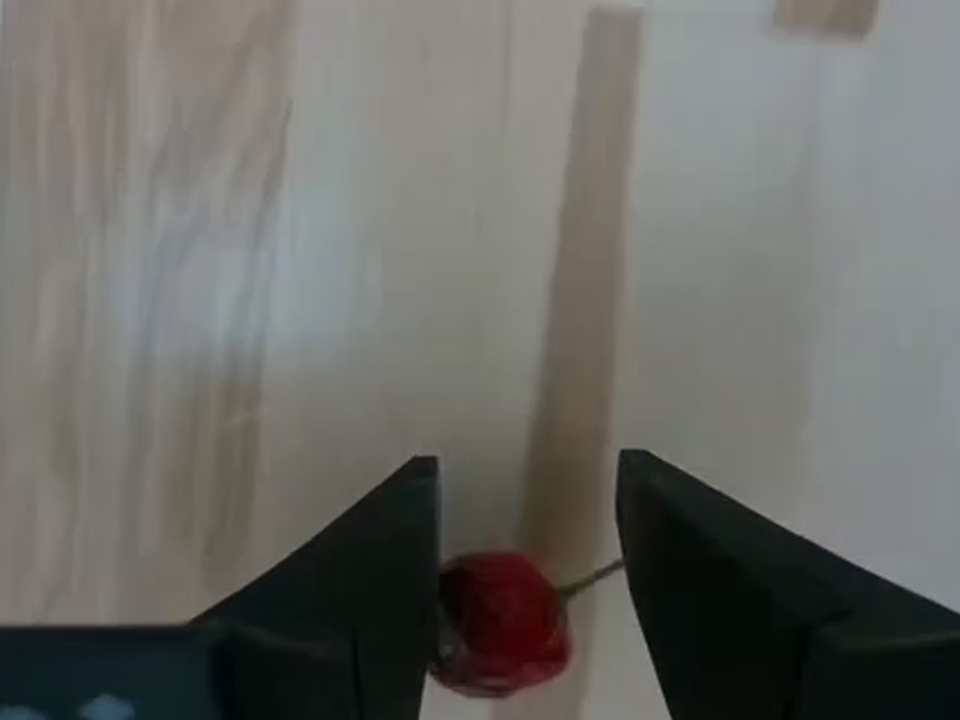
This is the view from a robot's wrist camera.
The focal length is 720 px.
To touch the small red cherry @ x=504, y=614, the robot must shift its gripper 0.4 cm left, 1.4 cm down and 1.3 cm back.
